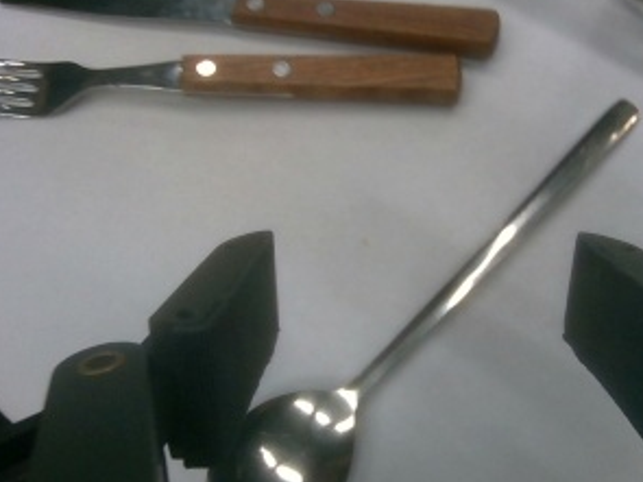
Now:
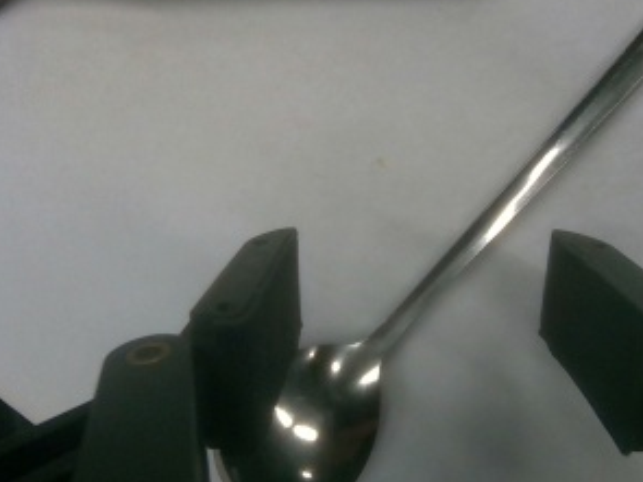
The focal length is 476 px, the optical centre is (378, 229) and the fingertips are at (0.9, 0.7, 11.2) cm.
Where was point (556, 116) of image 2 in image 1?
[508, 208]
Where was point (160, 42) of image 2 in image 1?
[195, 140]
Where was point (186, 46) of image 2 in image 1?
[215, 144]
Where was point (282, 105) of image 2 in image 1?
[287, 193]
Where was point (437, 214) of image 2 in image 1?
[408, 286]
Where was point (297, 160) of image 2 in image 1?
[296, 237]
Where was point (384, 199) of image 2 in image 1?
[367, 271]
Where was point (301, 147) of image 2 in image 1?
[301, 227]
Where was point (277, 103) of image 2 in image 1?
[284, 191]
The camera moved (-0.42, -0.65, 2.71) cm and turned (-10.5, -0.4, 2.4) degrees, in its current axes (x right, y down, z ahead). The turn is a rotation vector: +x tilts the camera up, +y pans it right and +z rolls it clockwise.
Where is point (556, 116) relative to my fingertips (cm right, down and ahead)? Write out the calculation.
In image 1: (508, 208)
Lens distortion: small
With the camera's turn undone = (508, 208) rotated by (10.5, 0.4, -2.4) degrees = (512, 113)
Parallax in x = 512 - 556 = -44 px
Pixels from centre = 512 - 378 = 134 px
Depth = (focal length * move right - pixels from centre * move ahead) / parallax = (476 * (-0.42) - 134 * 2.71) / (-44) = (-199.92 - 363.14) / (-44) = -563.06 / (-44) = 12.8 cm
Right of the camera = (x - centre x) * depth / focal length = (556 - 378) * 12.8 / 476 = 4.8 cm
Down from the camera = (y - centre y) * depth / focal length = (116 - 229) * 12.8 / 476 = -3.0 cm
From the fingertips = (right, down, depth) - fingertips = (4.8, -3.0, 12.8) - (0.9, 0.7, 11.2) = (3.9, -3.7, 1.6) cm
Would closing now pinch that exact spot? no
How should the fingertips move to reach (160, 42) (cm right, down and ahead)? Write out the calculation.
In image 1: (195, 140)
Lens distortion: small
With the camera's turn undone = (195, 140) rotated by (10.5, 0.4, -2.4) degrees = (184, 54)
Parallax in x = 184 - 160 = 24 px
Pixels from centre = 184 - 378 = -194 px
Depth = (focal length * move right - pixels from centre * move ahead) / parallax = (476 * (-0.42) - (-194) * 2.71) / 24 = (-199.92 - (-525.74)) / 24 = 325.82 / 24 = 13.6 cm
Right of the camera = (x - centre x) * depth / focal length = (160 - 378) * 13.6 / 476 = -6.2 cm
Down from the camera = (y - centre y) * depth / focal length = (42 - 229) * 13.6 / 476 = -5.3 cm
From the fingertips = (right, down, depth) - fingertips = (-6.2, -5.3, 13.6) - (0.9, 0.7, 11.2) = (-7.1, -6.0, 2.4) cm
Would closing now pinch that exact spot? no
